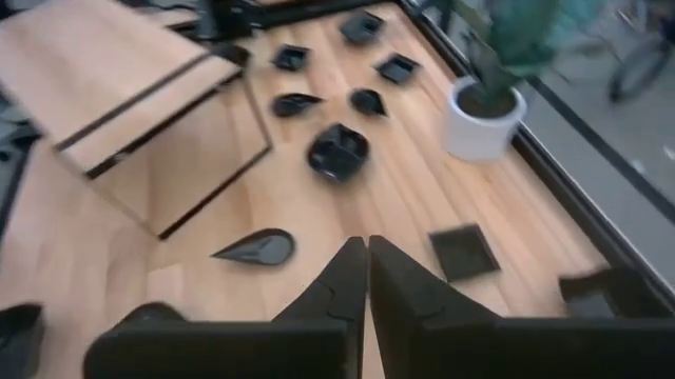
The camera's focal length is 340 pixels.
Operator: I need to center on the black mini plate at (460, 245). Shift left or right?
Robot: Right, as far as I can tell.
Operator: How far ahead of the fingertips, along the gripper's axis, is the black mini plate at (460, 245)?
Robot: I'd say 25.3 centimetres.
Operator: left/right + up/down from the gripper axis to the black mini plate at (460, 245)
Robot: It's 13.4 centimetres right and 14.1 centimetres down.
